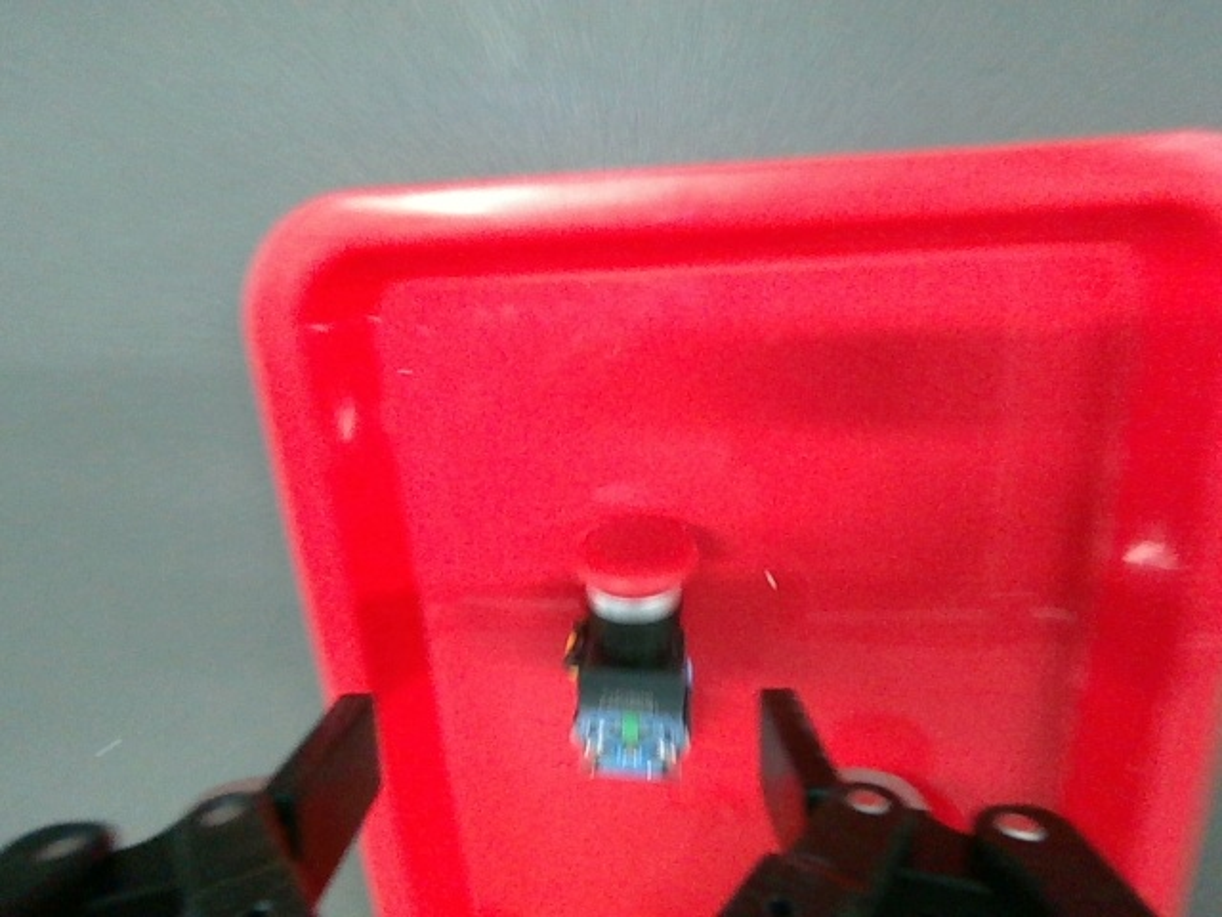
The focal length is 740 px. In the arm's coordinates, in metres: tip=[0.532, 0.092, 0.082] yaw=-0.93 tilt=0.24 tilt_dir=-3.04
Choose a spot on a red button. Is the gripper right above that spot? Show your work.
Red button: pixel (638, 554)
Where the gripper would land: (605, 621)
Error right in the picture ≈ 0.008 m
Error up in the picture ≈ 0.014 m
Picture right, in the arm's axes = (cos(yaw), sin(yaw)) = (cos(-0.93), sin(-0.93)) = (0.598, -0.802)
Picture up, in the arm's axes = (-sin(yaw), cos(yaw)) = (0.802, 0.598)
Move = error right · picture right + error up · picture up = 0.008 · (0.598, -0.802) + 0.014 · (0.802, 0.598) = (0.016, 0.002) m
Goal = tip + move = (0.532, 0.092) + (0.016, 0.002) = (0.548, 0.094) m
Length of the move = √(0.016² + 0.002²) = 0.016 m
Lined up (within 0.02 m)? 0.016 < 0.02, so yes
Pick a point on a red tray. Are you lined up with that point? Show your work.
Red tray: pixel (913, 383)
Where the gripper would land: (605, 621)
Error right in the picture ≈ 0.087 m
Error up in the picture ≈ 0.067 m
Picture right, in the arm's axes = (cos(yaw), sin(yaw)) = (cos(-0.93), sin(-0.93)) = (0.598, -0.802)
Picture up, in the arm's axes = (-sin(yaw), cos(yaw)) = (0.802, 0.598)
Move = error right · picture right + error up · picture up = 0.087 · (0.598, -0.802) + 0.067 · (0.802, 0.598) = (0.106, -0.030) m
Goal = tip + move = (0.532, 0.092) + (0.106, -0.030) = (0.638, 0.062) m
Length of the move = √(0.106² + (-0.030)²) = 0.110 m
Lined up (within 0.02 m)? 0.110 ≥ 0.02, so no
